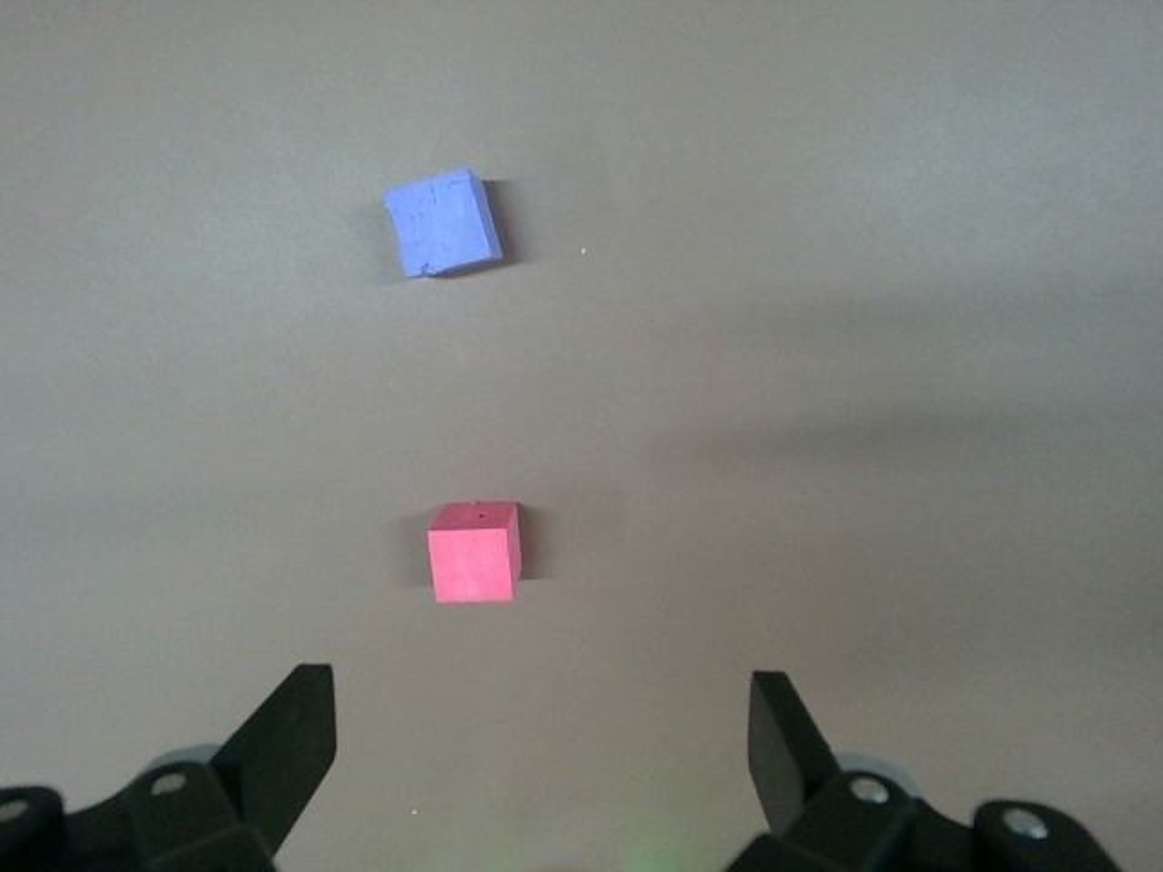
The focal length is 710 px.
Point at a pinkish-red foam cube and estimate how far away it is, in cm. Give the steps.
Pixel: (475, 540)
Opposite edges: (473, 504), (476, 600)
Apparent span = √((476 - 473)² + (600 - 504)²) = 96 px
Physical span ≈ 7.7 cm
Depth = focal length · physical span / apparent span = 710 · 7.7 / 96 = 56.9 cm
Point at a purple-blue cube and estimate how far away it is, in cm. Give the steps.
Pixel: (442, 217)
Opposite edges: (430, 179), (455, 270)
Apparent span = √((455 - 430)² + (270 - 179)²) = 94 px
Physical span ≈ 6.1 cm
Depth = focal length · physical span / apparent span = 710 · 6.1 / 94 = 46.1 cm
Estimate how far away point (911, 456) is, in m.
0.564
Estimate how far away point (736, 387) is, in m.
0.553
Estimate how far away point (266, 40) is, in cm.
49.8
